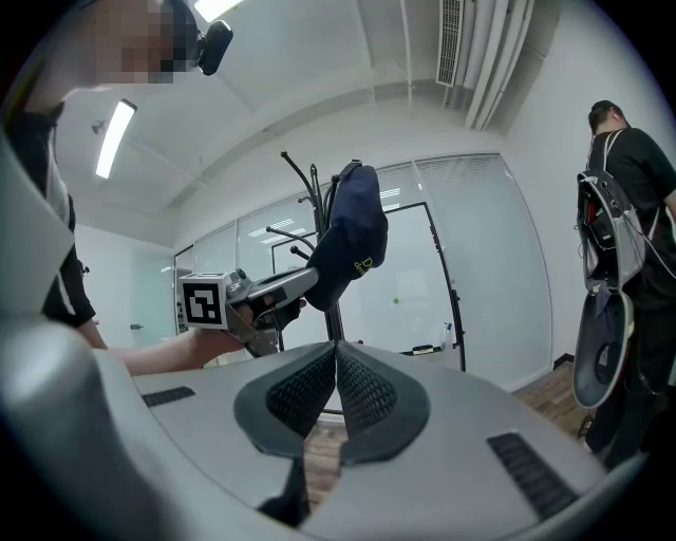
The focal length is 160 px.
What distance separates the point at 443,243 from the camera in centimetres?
116.8

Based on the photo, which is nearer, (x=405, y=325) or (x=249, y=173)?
(x=405, y=325)

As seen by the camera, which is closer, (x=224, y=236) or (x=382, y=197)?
(x=382, y=197)

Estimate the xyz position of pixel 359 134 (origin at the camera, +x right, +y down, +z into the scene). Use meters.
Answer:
(0.228, -1.503, 1.471)

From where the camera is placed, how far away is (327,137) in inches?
61.87

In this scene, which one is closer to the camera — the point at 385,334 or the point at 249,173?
the point at 385,334

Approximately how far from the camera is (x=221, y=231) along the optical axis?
1870 mm

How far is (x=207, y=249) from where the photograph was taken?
6.321 ft

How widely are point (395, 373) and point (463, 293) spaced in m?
1.411

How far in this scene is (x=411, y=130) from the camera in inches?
51.77

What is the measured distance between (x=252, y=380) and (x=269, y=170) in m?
2.263

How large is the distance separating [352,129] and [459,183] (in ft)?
4.311

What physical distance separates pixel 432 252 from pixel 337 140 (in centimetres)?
163.9

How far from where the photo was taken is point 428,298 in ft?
2.695

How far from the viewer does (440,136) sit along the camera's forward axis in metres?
1.221

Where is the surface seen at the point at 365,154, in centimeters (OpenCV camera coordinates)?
(27.5, -117.5, 142.7)

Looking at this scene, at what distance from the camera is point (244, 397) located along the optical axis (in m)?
0.043
